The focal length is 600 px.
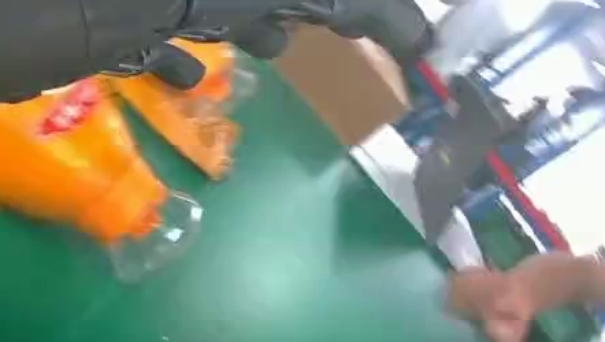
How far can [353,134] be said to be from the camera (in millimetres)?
1010

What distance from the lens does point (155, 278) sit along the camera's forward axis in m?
0.38

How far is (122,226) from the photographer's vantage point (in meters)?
0.30

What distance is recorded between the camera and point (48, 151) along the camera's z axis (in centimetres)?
28.2

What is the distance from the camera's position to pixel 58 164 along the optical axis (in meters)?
0.28

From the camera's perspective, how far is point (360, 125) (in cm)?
100.3

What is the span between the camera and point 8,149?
27.8 cm

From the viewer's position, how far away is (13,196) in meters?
0.29
